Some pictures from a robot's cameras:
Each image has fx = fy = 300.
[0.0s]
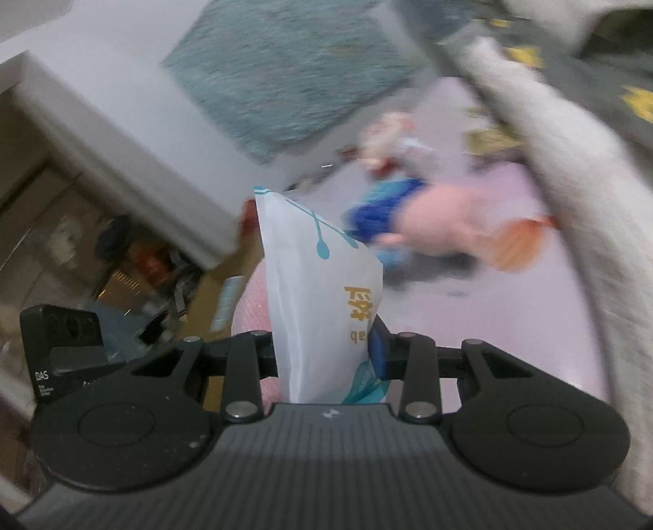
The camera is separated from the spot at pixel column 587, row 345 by 0.18 metres.
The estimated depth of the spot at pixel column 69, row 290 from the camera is 2.08 metres.
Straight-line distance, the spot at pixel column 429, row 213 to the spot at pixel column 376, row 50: 1.61 metres.
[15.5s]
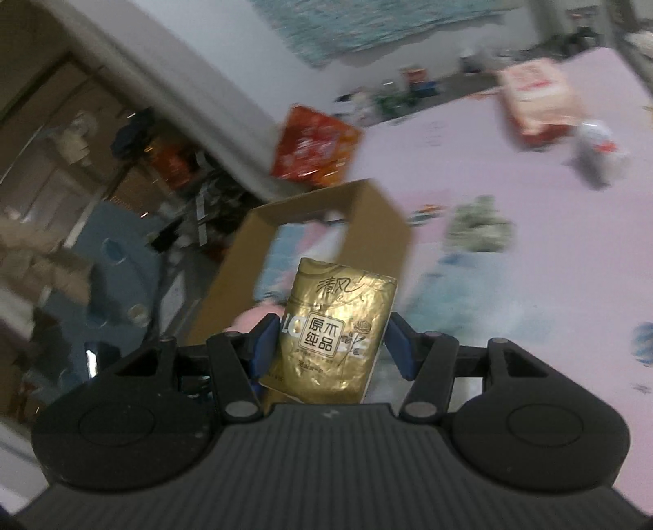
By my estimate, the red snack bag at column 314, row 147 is 1.51 metres from the camera.
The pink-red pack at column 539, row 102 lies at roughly 0.31 metres from the camera.
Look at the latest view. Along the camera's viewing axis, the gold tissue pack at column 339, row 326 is 0.11 metres out.
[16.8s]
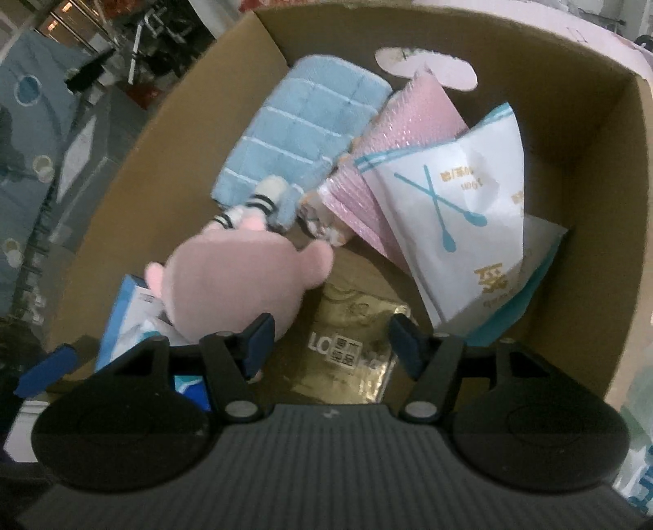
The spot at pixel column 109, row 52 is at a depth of 1.07 metres.
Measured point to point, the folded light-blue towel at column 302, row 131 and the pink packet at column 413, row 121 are 0.09 metres apart.
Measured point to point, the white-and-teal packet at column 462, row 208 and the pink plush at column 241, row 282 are 0.12 metres apart.
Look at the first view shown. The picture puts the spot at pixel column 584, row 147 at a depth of 0.22 metres.
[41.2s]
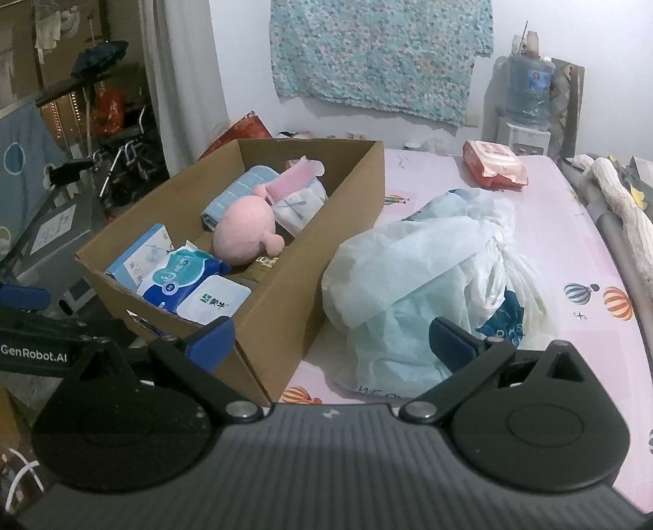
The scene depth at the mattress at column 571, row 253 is 0.36 metres.
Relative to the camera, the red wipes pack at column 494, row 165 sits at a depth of 0.52 metres.
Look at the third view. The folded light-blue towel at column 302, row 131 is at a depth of 0.21 metres.
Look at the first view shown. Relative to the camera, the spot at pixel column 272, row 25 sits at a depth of 1.43 metres.
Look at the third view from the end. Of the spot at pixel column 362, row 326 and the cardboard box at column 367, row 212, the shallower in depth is the spot at pixel column 362, row 326.
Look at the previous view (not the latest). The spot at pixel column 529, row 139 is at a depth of 0.18 metres.
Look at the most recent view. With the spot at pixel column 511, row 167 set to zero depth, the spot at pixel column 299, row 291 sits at -0.27 metres.
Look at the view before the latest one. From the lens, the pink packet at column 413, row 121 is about 0.15 metres away.
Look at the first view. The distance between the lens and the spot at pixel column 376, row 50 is 1.48 metres.
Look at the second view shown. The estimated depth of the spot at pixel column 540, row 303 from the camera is 0.25 metres.
